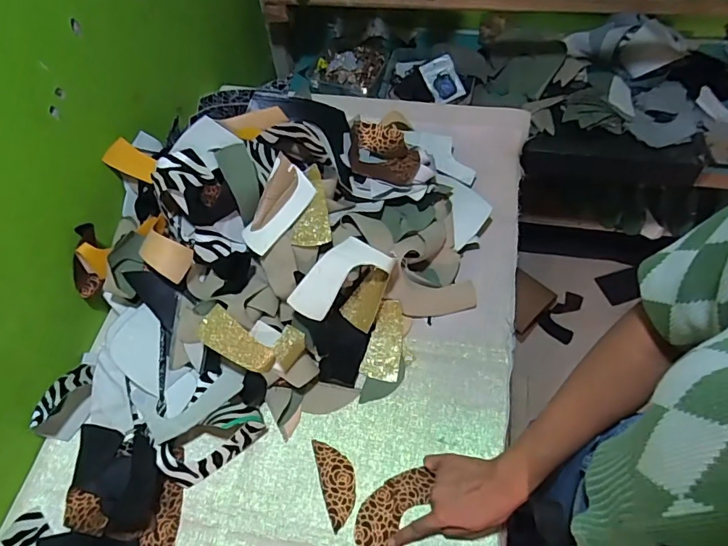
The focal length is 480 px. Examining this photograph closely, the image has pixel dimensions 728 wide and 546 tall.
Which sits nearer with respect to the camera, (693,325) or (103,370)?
(693,325)

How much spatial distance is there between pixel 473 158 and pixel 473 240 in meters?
0.189

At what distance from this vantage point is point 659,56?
3.583 ft

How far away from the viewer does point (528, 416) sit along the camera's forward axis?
4.450 feet

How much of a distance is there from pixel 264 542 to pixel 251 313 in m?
0.273

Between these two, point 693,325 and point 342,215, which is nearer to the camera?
point 693,325

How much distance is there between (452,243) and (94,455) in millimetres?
566

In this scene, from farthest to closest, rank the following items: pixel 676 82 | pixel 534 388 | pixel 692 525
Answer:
pixel 534 388 > pixel 676 82 > pixel 692 525

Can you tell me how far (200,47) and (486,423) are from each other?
0.838 meters

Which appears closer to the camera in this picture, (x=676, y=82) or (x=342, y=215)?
(x=342, y=215)

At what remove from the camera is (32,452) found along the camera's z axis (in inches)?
23.92

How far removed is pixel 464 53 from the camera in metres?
1.092

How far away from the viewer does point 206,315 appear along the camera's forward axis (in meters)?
0.613

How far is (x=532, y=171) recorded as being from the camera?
103.5 centimetres

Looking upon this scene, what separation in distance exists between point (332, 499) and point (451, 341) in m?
0.266

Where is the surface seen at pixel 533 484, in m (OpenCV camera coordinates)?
(0.169, 0.211, 0.485)

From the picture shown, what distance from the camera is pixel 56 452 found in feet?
2.034

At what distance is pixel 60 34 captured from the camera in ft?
1.851

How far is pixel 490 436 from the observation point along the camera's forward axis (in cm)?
61.8

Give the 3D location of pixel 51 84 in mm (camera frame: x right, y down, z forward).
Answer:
(-373, -226, 556)

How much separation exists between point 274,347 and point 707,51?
119.2 centimetres

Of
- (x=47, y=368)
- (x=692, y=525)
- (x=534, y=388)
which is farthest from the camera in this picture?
(x=534, y=388)

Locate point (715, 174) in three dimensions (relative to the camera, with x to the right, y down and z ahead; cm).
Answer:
(68.8, -19.3, 97.0)
